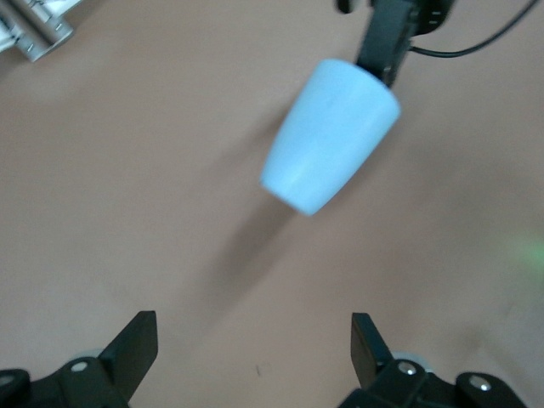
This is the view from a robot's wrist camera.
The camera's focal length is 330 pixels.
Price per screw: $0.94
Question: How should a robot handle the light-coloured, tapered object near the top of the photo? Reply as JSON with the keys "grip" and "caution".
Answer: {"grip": "close gently around its sides", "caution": "avoid colliding with the black arm beside it"}

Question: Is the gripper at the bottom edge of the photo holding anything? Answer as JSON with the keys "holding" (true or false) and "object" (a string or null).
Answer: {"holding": false, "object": null}

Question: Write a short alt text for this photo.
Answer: A light blue cup is held by a black robot arm above a plain beige surface, with two black gripper fingers in the foreground.

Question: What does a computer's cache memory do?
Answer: It stores frequently used data close to the processor so that it can be accessed quickly.

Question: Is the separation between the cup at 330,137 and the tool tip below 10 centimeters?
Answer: No

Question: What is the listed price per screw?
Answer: $0.94

